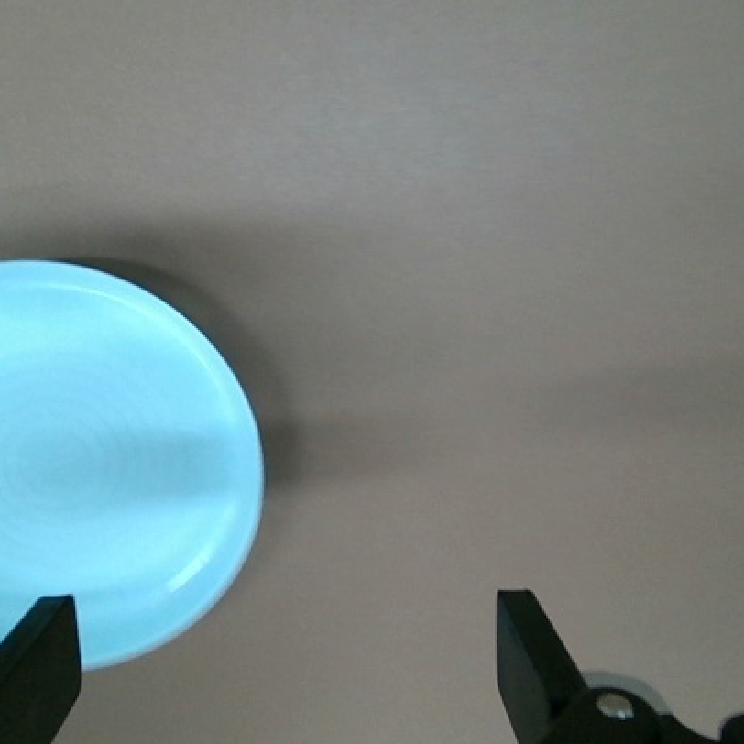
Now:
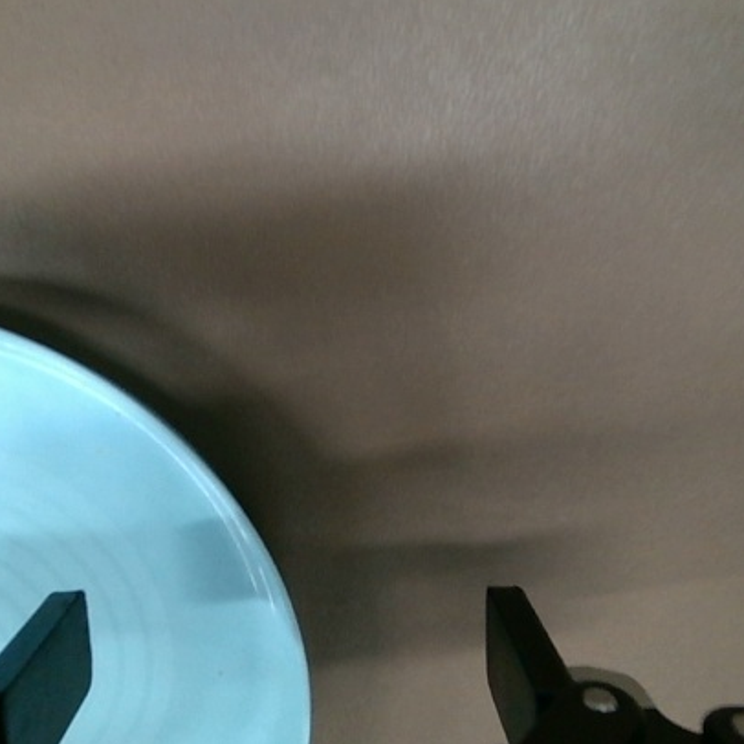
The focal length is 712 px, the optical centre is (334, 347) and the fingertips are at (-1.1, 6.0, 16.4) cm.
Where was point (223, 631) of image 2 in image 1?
[207, 504]
